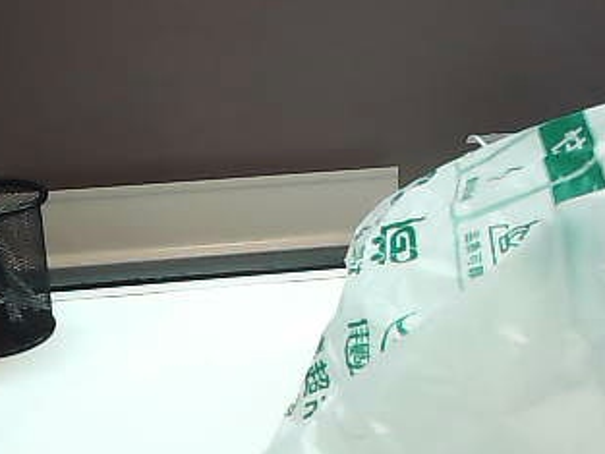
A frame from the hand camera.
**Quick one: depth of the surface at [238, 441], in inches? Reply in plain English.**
From where the picture was taken, the surface at [238, 441] is about 18.3 in away.

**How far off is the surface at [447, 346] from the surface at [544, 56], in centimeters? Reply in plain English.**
The distance from the surface at [544, 56] to the surface at [447, 346] is 57.5 cm.

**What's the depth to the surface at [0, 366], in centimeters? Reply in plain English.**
Seen from the camera, the surface at [0, 366] lies at a depth of 54.0 cm.

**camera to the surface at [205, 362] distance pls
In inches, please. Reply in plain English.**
The z-distance from the camera to the surface at [205, 362] is 21.6 in.

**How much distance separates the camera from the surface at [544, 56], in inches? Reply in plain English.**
The camera is separated from the surface at [544, 56] by 32.2 in.

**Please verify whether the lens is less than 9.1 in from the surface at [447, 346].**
No.

